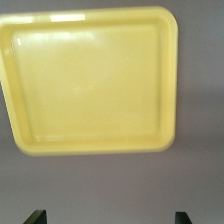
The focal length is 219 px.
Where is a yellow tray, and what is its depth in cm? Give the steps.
Location: (86, 79)
Edges: (1, 85), (177, 78)
Span in the image = sqrt((177 - 1)**2 + (85 - 78)**2) = 176 px
Physical span ~ 33.7 cm
Distance = focal length * physical span / span in the image = 219 * 33.7 / 176 = 41.9 cm
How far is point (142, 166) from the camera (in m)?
0.501
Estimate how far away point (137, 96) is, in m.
0.448
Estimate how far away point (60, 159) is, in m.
0.499
